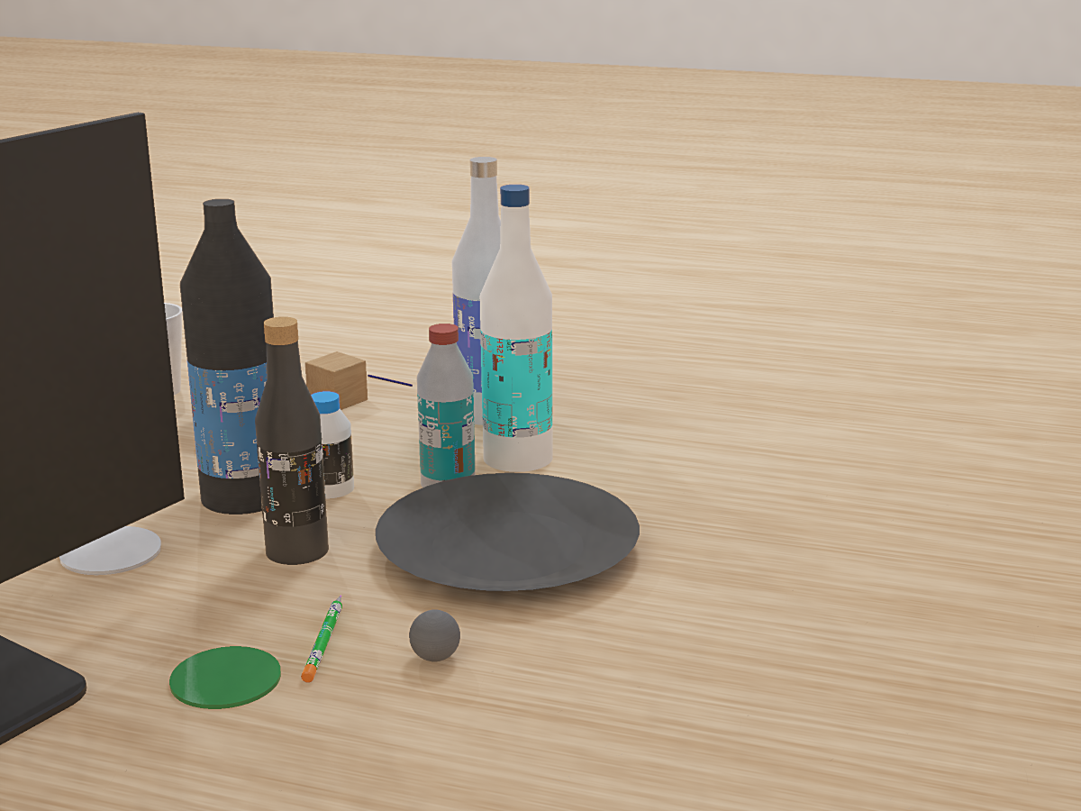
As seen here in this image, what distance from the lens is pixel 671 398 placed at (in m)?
1.809

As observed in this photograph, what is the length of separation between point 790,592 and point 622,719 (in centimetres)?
26.0

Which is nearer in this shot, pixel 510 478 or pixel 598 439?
pixel 510 478

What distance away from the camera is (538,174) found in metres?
2.915

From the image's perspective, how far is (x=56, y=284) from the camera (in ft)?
3.920

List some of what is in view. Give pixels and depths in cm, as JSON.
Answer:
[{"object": "coaster", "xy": [225, 678], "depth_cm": 122.7}]

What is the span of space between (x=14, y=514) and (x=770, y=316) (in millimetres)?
1176

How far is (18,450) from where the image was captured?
1.199 metres

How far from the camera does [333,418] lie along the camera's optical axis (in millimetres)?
1533

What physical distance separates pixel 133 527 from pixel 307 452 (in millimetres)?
226

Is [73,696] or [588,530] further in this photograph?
[588,530]

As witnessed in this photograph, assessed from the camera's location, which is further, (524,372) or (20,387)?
(524,372)

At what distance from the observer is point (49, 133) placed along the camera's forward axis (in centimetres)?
115.9

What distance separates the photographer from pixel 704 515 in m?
1.511

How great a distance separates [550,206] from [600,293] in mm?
518

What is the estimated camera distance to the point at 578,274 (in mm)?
2291

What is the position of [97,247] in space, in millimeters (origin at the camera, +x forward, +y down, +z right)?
(1220, -128, -359)

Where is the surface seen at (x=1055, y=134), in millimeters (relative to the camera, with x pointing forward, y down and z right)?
(3236, -582, 1107)
